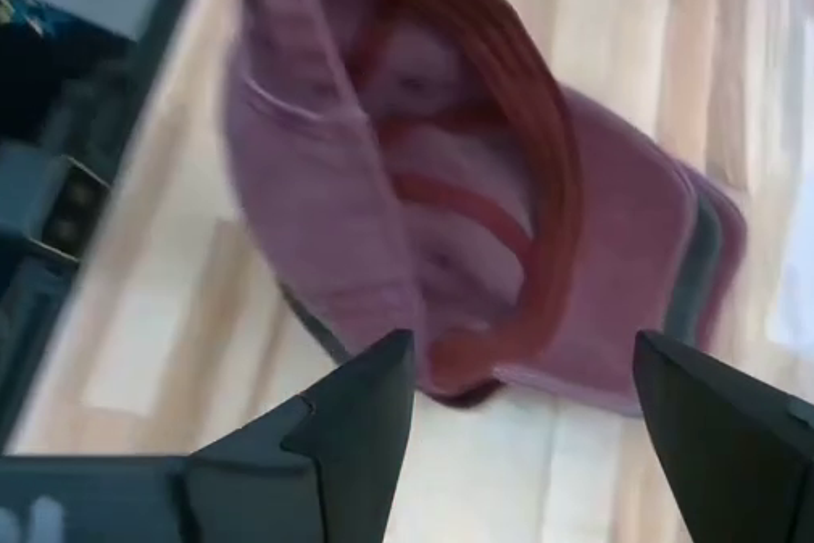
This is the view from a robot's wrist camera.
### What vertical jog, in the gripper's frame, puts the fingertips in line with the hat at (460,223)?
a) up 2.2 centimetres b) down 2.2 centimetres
b) down 2.2 centimetres

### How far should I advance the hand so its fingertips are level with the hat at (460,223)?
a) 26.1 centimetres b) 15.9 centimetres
b) 15.9 centimetres

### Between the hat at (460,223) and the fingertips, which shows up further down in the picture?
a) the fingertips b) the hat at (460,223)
a) the fingertips

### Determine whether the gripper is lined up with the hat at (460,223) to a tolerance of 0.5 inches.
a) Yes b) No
b) No

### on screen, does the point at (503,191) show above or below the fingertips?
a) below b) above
b) above

